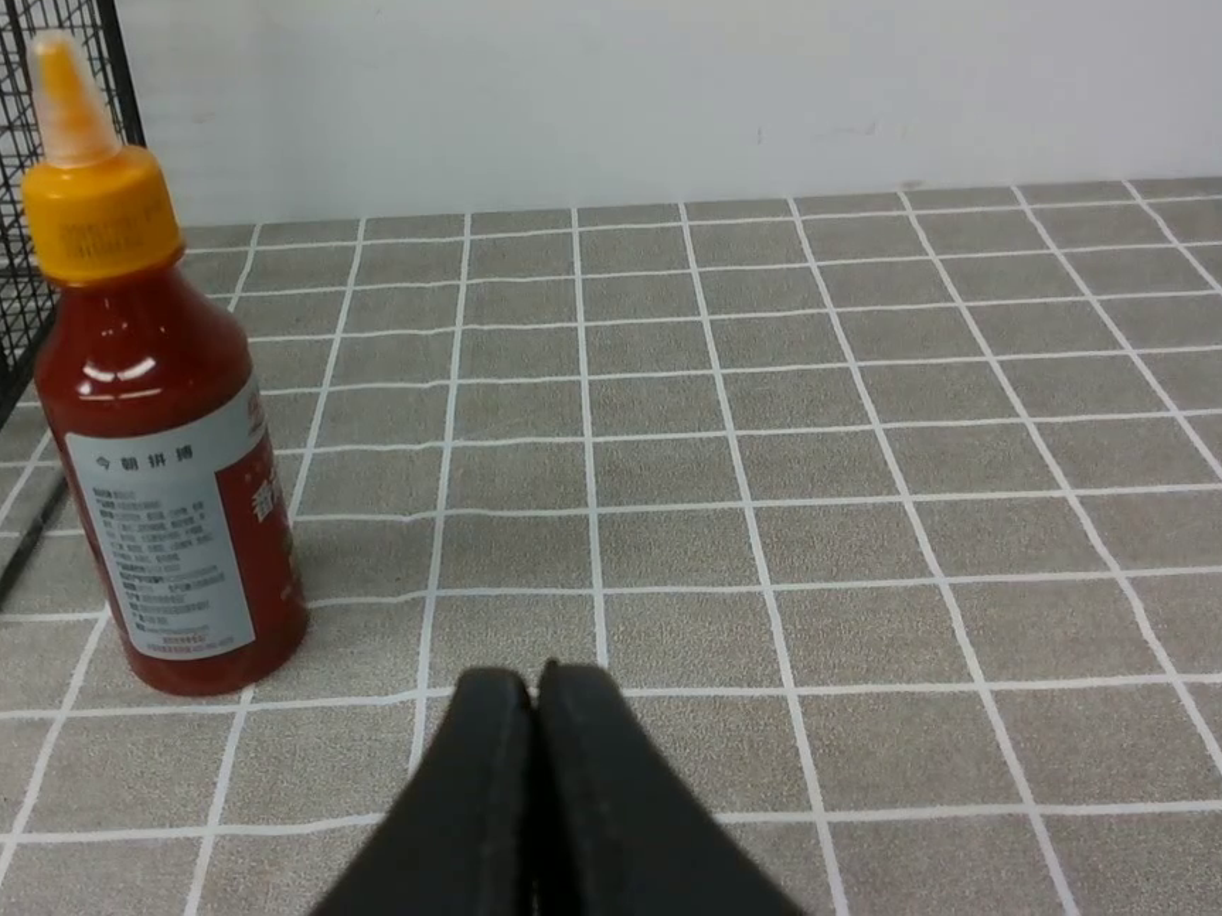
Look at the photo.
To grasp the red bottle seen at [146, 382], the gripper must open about 2.0in.
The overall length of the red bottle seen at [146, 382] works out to 6.9in.
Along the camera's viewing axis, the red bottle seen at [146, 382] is 12.0in out.
